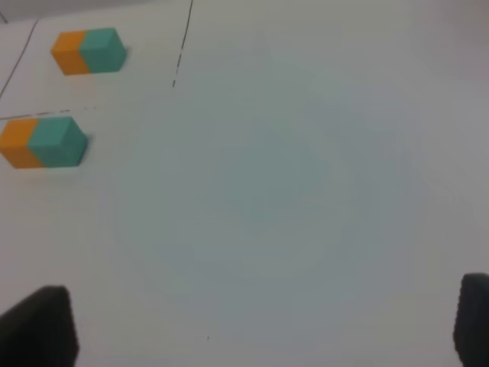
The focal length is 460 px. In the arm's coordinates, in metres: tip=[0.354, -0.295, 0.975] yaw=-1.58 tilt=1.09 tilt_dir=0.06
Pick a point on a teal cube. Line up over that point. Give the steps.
Teal cube: pixel (57, 142)
Where the gripper would land: below the picture
Offset right in the picture ≈ -0.221 m
Offset up in the picture ≈ 0.286 m
Picture right, in the arm's axes = (cos(yaw), sin(yaw)) = (cos(-1.58), sin(-1.58)) = (-0.009, -1.000)
Picture up, in the arm's axes = (-sin(yaw), cos(yaw)) = (1.000, -0.009)
Move = offset right * picture right + offset up * picture up = -0.221 * (-0.009, -1.000) + 0.286 * (1.000, -0.009) = (0.288, 0.218) m
Goal = tip + move = (0.354, -0.295) + (0.288, 0.218) = (0.642, -0.077) m
Length of the move = sqrt(0.288^2 + 0.218^2) = 0.361 m
Lined up already (within 0.02 m)? 0.361 >= 0.02, so no
